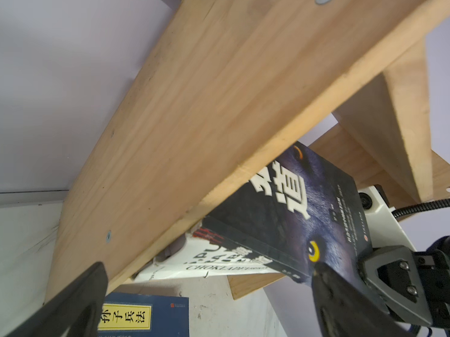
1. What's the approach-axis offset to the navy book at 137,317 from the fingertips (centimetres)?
12.3
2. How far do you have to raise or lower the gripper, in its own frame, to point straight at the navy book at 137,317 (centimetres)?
down: 26.7
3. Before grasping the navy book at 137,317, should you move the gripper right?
no
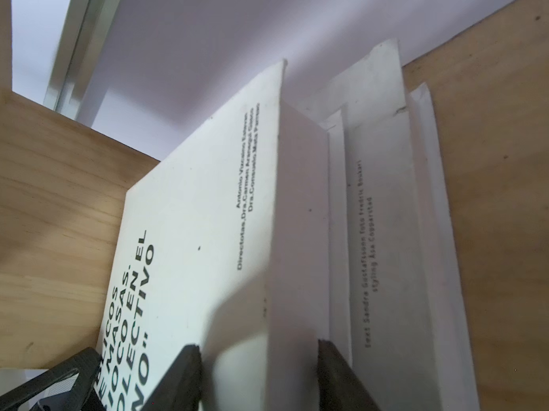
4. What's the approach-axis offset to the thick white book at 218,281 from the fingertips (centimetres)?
1.7
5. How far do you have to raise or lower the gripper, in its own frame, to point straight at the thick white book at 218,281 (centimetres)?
up: 1.7
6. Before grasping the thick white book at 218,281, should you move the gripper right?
no
